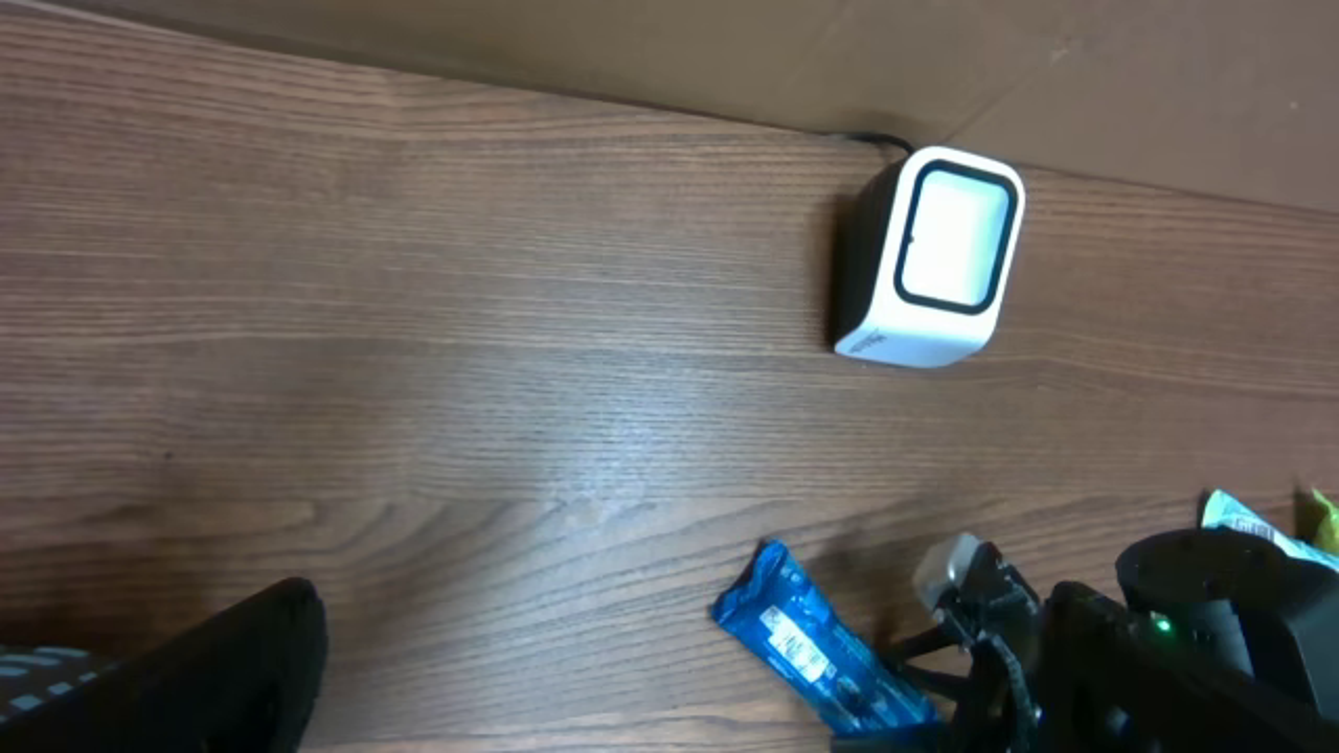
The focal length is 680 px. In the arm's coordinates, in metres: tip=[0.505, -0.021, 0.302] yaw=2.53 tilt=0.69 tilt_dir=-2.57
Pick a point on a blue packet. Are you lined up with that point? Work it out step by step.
Blue packet: at (775, 609)
Where the gripper would land if lowered vertically: (508, 527)
Error right in the picture ~ 0.157 m
Error up in the picture ~ -0.048 m
Picture right, in the arm's axes = (cos(yaw), sin(yaw)) = (cos(2.53), sin(2.53)) = (-0.819, 0.574)
Picture up, in the arm's axes = (-sin(yaw), cos(yaw)) = (-0.574, -0.819)
Move = error right * picture right + error up * picture up = 0.157 * (-0.819, 0.574) + (-0.048) * (-0.574, -0.819) = (-0.101, 0.129) m
New position = tip + move = (0.505, -0.021) + (-0.101, 0.129) = (0.404, 0.108) m
Distance to move = sqrt((-0.101)**2 + 0.129**2) = 0.164 m
Lined up (within 0.02 m)? 0.164 >= 0.02, so no
